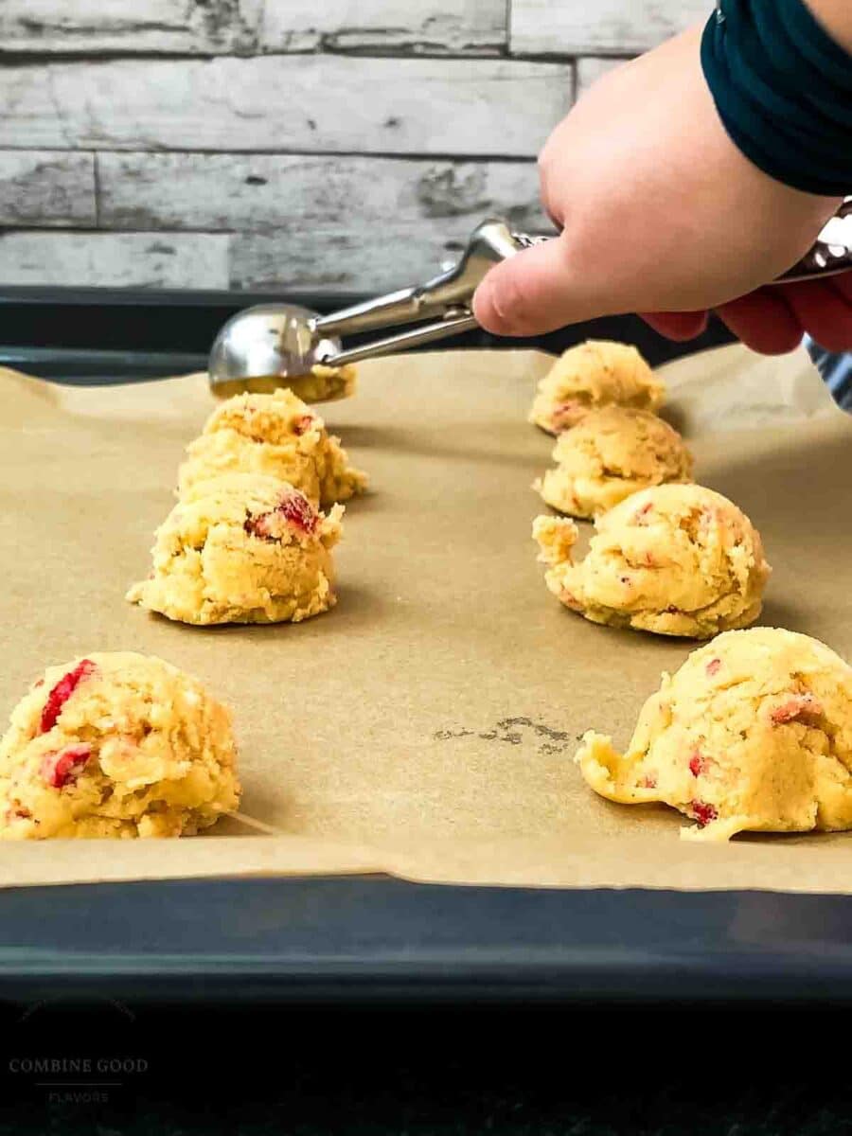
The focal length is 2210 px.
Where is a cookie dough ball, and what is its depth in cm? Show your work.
Location: (660, 562)
Opposite edges: (540, 558), (769, 569)
Apparent size = sqrt((769 - 540)^2 + (569 - 558)^2) = 229 px
Real size: about 5.4 cm
Depth = focal length * real size / apparent size = 2210 * 5.4 / 229 = 52.1 cm
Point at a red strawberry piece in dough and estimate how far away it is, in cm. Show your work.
Location: (63, 693)
Opposite edges: (39, 732), (89, 659)
Apparent size = sqrt((89 - 39)^2 + (732 - 659)^2) = 88 px
Real size: about 1.7 cm
Depth = focal length * real size / apparent size = 2210 * 1.7 / 88 = 42.7 cm
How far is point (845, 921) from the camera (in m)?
0.36
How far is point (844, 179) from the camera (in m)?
0.41
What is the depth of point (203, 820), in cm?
42.6
